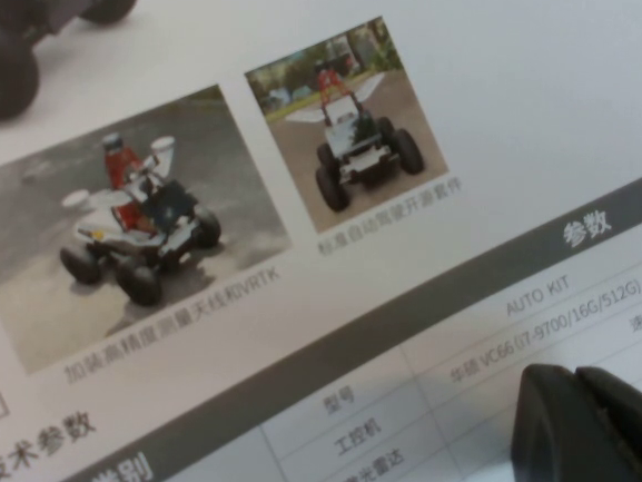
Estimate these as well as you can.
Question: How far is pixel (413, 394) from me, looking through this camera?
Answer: ~11.8 centimetres

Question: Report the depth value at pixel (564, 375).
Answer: ~10.8 centimetres

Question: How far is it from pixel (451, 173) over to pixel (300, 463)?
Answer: ~5.8 centimetres

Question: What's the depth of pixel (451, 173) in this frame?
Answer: ~12.4 centimetres

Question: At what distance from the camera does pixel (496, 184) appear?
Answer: ~12.5 centimetres

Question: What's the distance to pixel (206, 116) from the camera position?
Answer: ~11.7 centimetres

